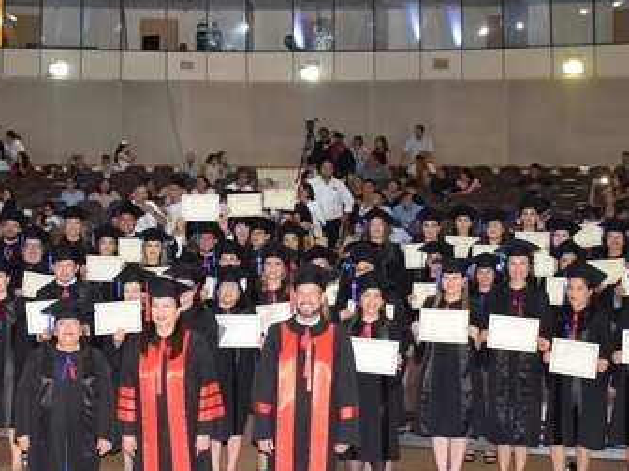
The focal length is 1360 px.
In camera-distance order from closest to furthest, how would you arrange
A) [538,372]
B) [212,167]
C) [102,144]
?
[538,372], [212,167], [102,144]

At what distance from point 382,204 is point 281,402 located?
9936mm

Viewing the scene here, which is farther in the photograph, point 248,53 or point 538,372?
point 248,53

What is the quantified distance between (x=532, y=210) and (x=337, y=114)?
1639 cm

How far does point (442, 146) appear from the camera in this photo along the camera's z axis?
100ft

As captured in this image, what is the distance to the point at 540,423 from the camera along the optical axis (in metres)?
10.4

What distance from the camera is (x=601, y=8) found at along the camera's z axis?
1171 inches

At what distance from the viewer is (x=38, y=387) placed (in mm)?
8613

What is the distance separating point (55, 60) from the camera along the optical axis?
30.0 meters

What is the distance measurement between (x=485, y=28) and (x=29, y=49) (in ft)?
33.2

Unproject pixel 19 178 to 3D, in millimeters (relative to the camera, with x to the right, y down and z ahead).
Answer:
(-5393, -1051, 24520)

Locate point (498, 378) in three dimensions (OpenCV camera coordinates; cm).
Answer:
(140, 109, 1047)

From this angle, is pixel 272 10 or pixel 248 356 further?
pixel 272 10

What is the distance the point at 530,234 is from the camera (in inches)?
543

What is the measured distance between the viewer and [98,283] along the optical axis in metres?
12.1

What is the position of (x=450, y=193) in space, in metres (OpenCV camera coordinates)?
(2.40, -0.75, 24.52)

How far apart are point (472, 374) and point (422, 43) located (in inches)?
815

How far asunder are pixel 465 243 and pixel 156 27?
18.3m

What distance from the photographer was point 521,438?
1041 centimetres

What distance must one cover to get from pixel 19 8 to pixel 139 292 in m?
21.1

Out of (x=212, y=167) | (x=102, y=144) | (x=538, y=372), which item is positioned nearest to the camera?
(x=538, y=372)

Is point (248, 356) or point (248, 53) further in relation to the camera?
point (248, 53)

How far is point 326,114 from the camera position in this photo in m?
30.6
